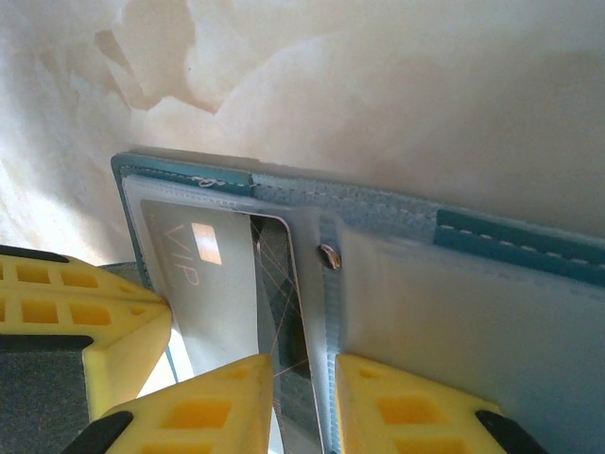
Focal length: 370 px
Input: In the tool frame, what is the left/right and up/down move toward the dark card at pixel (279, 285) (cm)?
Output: 0.6 cm left, 1.9 cm up.
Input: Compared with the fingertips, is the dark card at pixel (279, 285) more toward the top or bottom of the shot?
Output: Top.
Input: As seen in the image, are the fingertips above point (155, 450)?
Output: Yes.
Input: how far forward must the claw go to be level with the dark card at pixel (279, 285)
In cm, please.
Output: 1.0 cm.
